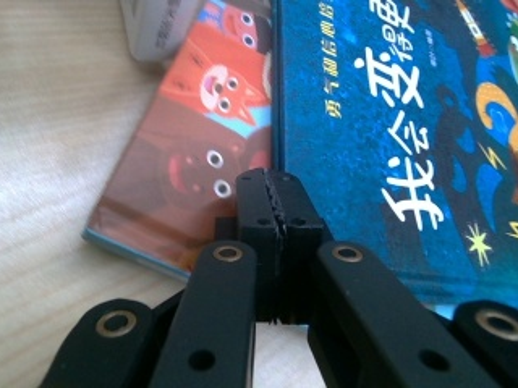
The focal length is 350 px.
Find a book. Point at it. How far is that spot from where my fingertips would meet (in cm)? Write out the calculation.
Where the fingertips would meet: at (261, 200), depth ≈ 11.2 cm
Book: at (199, 141), depth ≈ 11.1 cm
Forward = object depth - fingertip depth = 11.1 - 11.2 = -0.1 cm
Right of the fingertips ≈ -1.9 cm
Down from the fingertips ≈ -1.8 cm
Distance = sqrt(forward^2 + right^2 + down^2) = sqrt((-0.1)^2 + (-1.9)^2 + (-1.8)^2) = 2.6 cm
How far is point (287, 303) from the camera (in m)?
0.082
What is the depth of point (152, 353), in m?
0.059
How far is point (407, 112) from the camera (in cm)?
15.6
